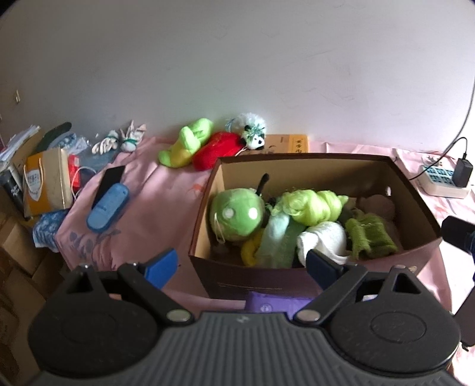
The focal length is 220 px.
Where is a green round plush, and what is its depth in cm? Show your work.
Location: (237, 215)
Edges: (209, 215), (264, 215)
Apparent size = 264 − 209 = 55 px
Physical size ≈ 7.5 cm
Distance from the camera = focal length × physical size ÷ apparent size = 220 × 7.5 ÷ 55 = 30.0 cm
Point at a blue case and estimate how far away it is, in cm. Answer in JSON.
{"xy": [108, 206], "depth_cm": 45.6}
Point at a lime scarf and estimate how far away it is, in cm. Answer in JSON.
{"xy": [312, 205], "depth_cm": 29.3}
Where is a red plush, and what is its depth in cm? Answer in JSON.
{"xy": [215, 150], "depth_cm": 55.2}
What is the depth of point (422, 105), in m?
0.470
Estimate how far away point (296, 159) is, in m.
0.373
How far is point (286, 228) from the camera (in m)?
0.298
